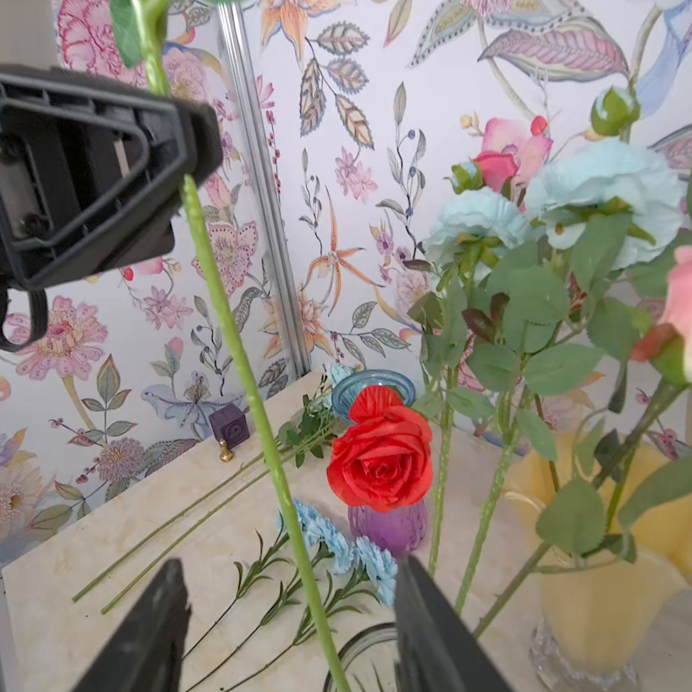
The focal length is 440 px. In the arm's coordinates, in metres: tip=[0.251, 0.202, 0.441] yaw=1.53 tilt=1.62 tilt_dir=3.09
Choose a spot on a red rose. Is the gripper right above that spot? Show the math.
Red rose: at (383, 459)
Where the gripper would land: below the picture
Gap right in the picture ≈ 0.042 m
Gap up in the picture ≈ 0.187 m
Picture right, in the arm's axes = (cos(yaw), sin(yaw)) = (cos(1.53), sin(1.53)) = (0.041, 0.999)
Picture up, in the arm's axes = (-sin(yaw), cos(yaw)) = (-0.999, 0.041)
Move = gap right × picture right + gap up × picture up = 0.042 × (0.041, 0.999) + 0.187 × (-0.999, 0.041) = (-0.185, 0.050) m
Target = tip + move = (0.251, 0.202) + (-0.185, 0.050) = (0.066, 0.252) m
Distance to move = √((-0.185)² + 0.050²) = 0.192 m
Lined up (within 0.02 m)? 0.192 ≥ 0.02, so no
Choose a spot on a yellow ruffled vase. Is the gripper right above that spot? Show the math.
Yellow ruffled vase: at (600, 606)
Where the gripper would land: below the picture
Gap right in the picture ≈ 0.191 m
Gap up in the picture ≈ 0.168 m
Picture right, in the arm's axes = (cos(yaw), sin(yaw)) = (cos(1.53), sin(1.53)) = (0.041, 0.999)
Picture up, in the arm's axes = (-sin(yaw), cos(yaw)) = (-0.999, 0.041)
Move = gap right × picture right + gap up × picture up = 0.191 × (0.041, 0.999) + 0.168 × (-0.999, 0.041) = (-0.160, 0.198) m
Target = tip + move = (0.251, 0.202) + (-0.160, 0.198) = (0.091, 0.400) m
Distance to move = √((-0.160)² + 0.198²) = 0.255 m
Lined up (within 0.02 m)? 0.255 ≥ 0.02, so no
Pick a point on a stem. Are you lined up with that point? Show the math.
Stem: at (453, 373)
Where the gripper would land: below the picture
Gap right in the picture ≈ 0.102 m
Gap up in the picture ≈ 0.209 m
Picture right, in the arm's axes = (cos(yaw), sin(yaw)) = (cos(1.53), sin(1.53)) = (0.041, 0.999)
Picture up, in the arm's axes = (-sin(yaw), cos(yaw)) = (-0.999, 0.041)
Move = gap right × picture right + gap up × picture up = 0.102 × (0.041, 0.999) + 0.209 × (-0.999, 0.041) = (-0.205, 0.110) m
Target = tip + move = (0.251, 0.202) + (-0.205, 0.110) = (0.046, 0.312) m
Distance to move = √((-0.205)² + 0.110²) = 0.233 m
Lined up (within 0.02 m)? 0.233 ≥ 0.02, so no
